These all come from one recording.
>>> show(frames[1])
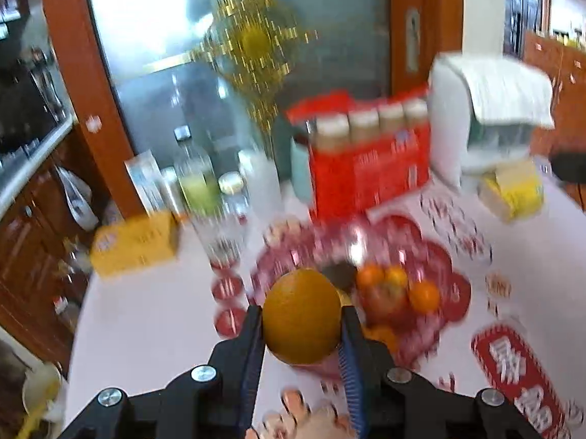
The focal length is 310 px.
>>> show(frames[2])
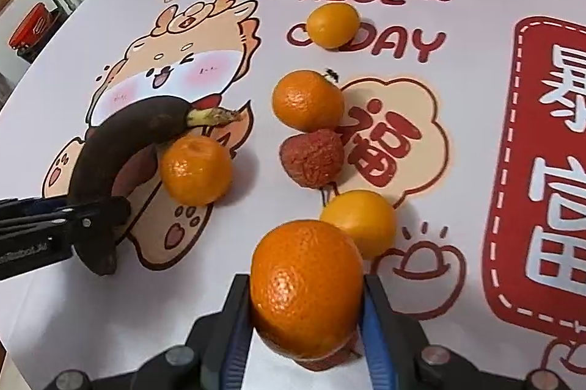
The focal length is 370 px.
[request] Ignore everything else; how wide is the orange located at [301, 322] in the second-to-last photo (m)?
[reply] 0.029
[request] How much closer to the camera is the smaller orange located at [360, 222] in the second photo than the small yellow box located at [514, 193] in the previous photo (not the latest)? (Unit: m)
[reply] 0.374
